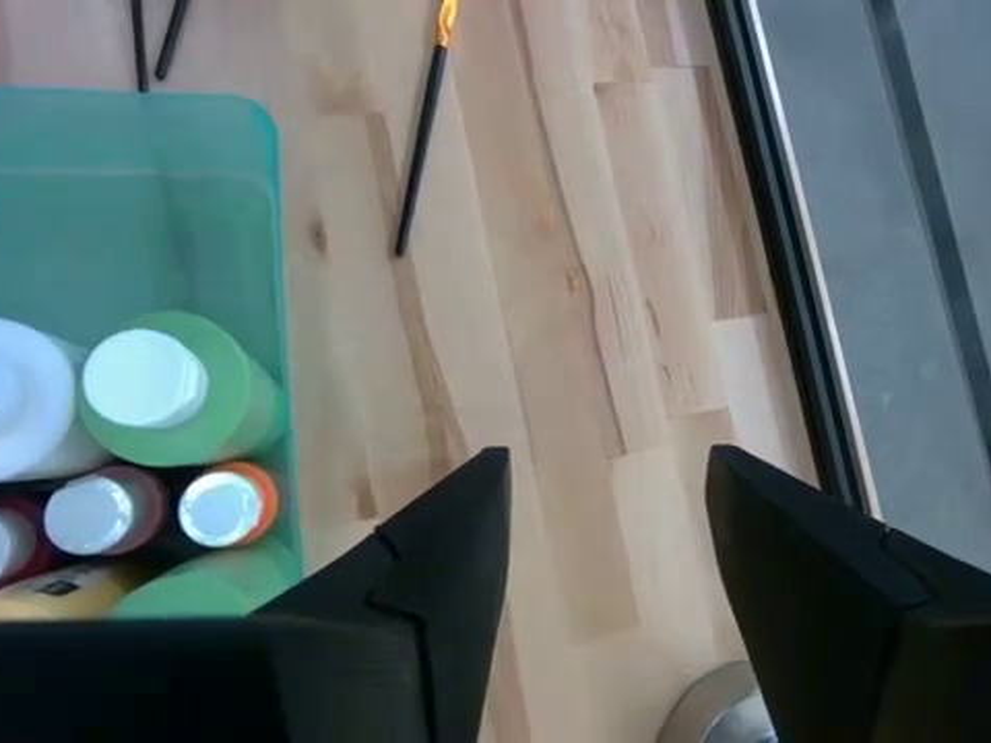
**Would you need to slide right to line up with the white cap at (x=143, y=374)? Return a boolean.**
false

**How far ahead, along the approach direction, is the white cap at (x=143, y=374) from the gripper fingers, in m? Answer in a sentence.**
The forward distance from the fingertips along the gripper's axis to the white cap at (x=143, y=374) is 0.077 m.

